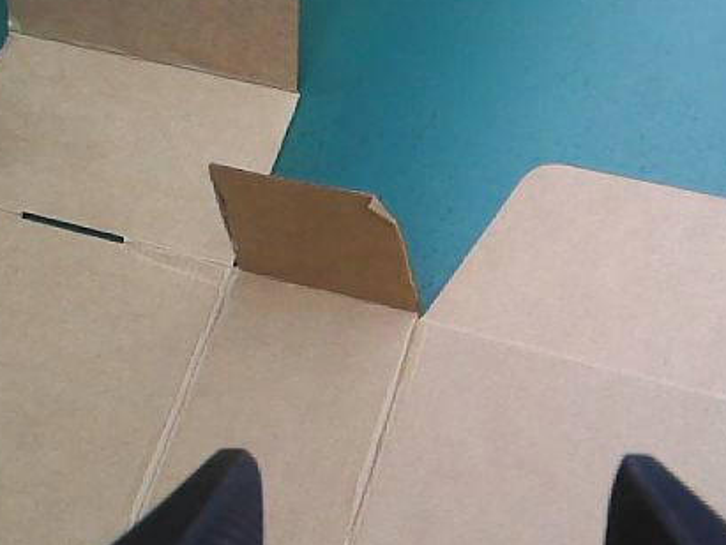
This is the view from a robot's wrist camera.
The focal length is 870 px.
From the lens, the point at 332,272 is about 40.4 centimeters away.
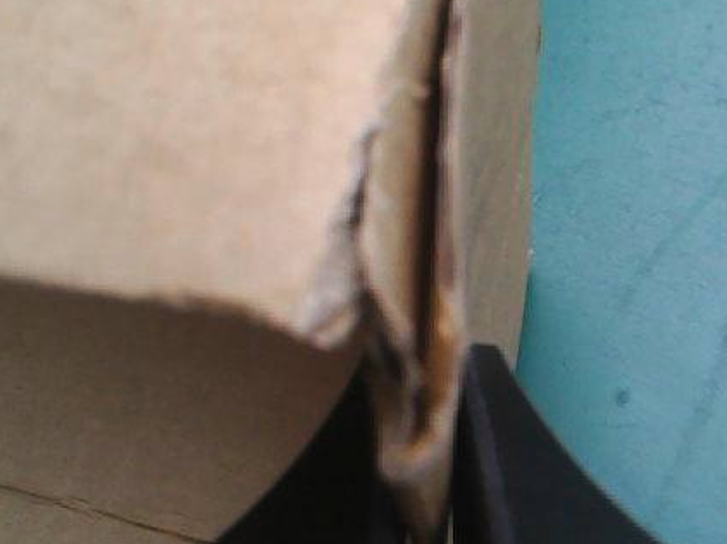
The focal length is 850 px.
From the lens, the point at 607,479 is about 24.3 centimeters away.
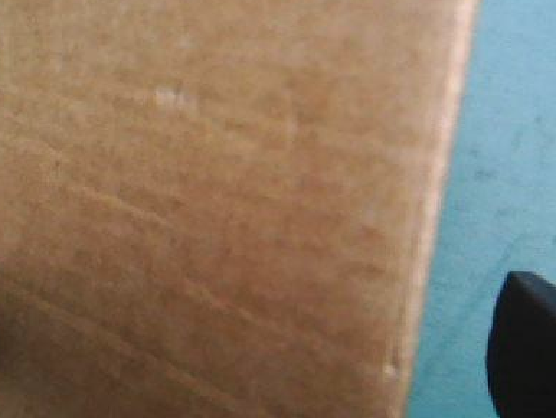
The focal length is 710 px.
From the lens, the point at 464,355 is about 20.6 centimeters away.
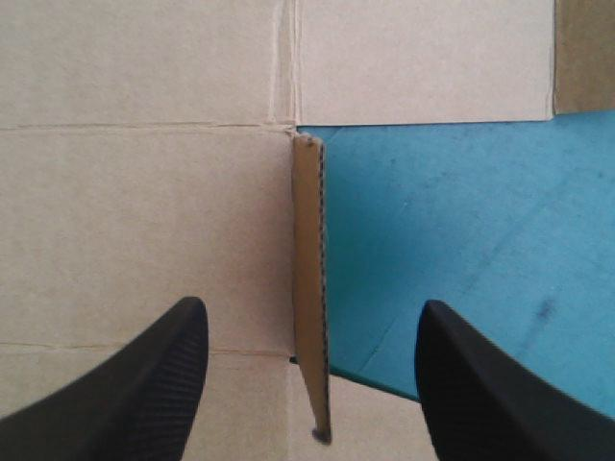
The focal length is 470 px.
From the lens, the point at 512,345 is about 20.3 centimeters away.
